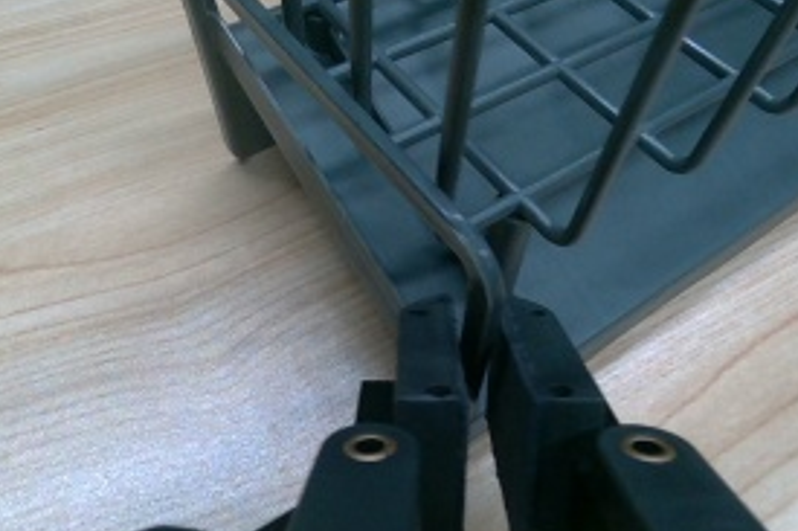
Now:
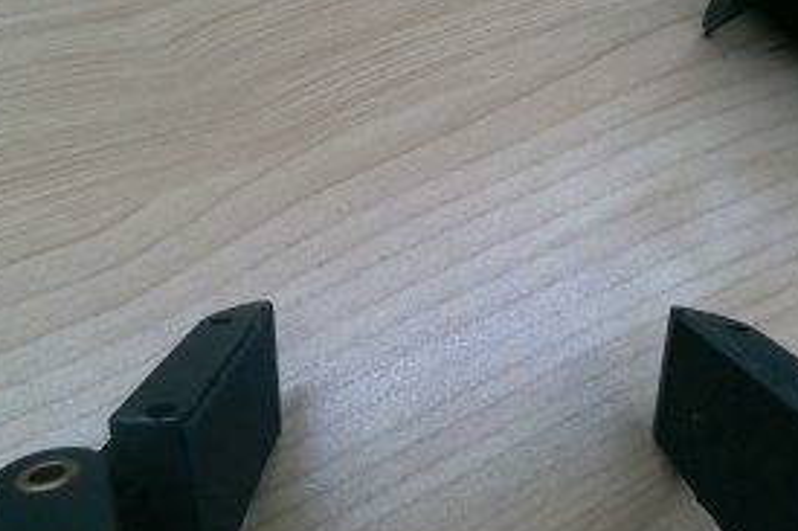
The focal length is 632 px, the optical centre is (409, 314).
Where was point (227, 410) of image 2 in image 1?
on the gripper
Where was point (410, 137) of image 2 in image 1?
hidden
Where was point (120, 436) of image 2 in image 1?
on the gripper
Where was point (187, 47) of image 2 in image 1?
[248, 360]
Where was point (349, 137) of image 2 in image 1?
hidden
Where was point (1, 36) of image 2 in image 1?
[22, 341]
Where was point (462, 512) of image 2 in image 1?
out of view
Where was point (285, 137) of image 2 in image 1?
hidden
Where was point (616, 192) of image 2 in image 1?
out of view
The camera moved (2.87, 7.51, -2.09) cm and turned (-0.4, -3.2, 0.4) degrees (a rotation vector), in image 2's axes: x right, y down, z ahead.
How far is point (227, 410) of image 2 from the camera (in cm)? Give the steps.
Match in image 1: it moves with the camera, so can't triangulate
Depth ≈ 7.3 cm
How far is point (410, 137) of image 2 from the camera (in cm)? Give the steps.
Match in image 1: hidden, so can't triangulate
Depth ≈ 14.2 cm
